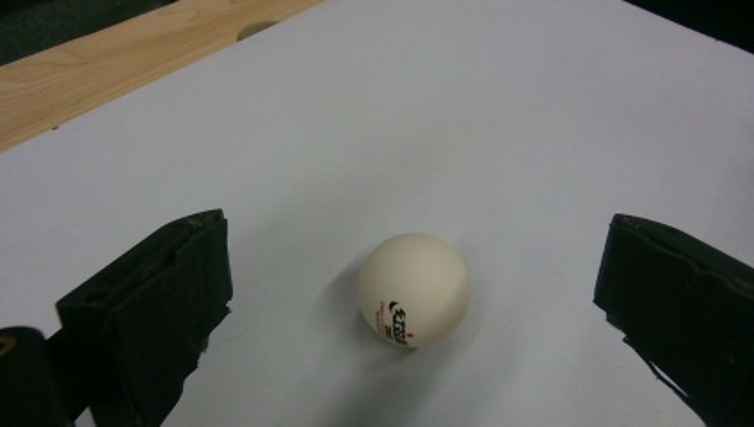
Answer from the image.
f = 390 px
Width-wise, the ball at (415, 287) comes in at 0.038 metres.
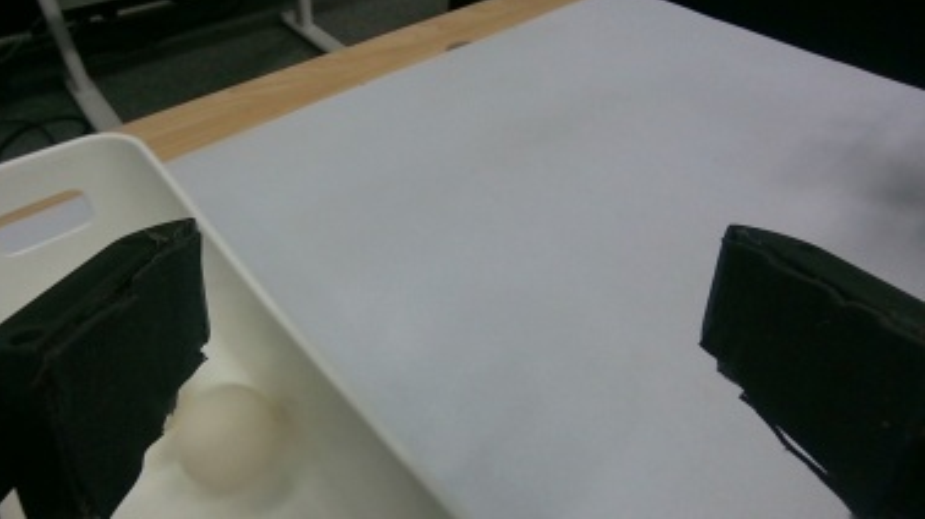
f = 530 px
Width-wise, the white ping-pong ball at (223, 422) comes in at 0.043 metres.
